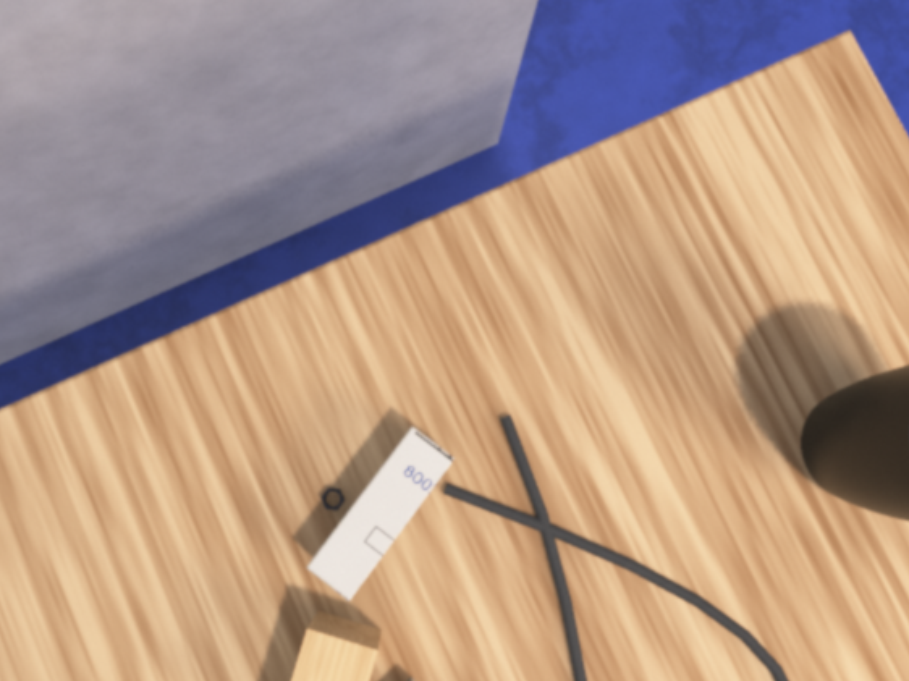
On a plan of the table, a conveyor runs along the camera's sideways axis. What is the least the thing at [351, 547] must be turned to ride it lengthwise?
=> 53°
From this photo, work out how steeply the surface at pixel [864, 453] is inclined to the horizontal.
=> 88°
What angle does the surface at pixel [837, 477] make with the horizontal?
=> 84°
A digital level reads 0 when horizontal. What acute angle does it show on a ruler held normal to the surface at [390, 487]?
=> 90°
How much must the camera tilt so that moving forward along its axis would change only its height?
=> 8°
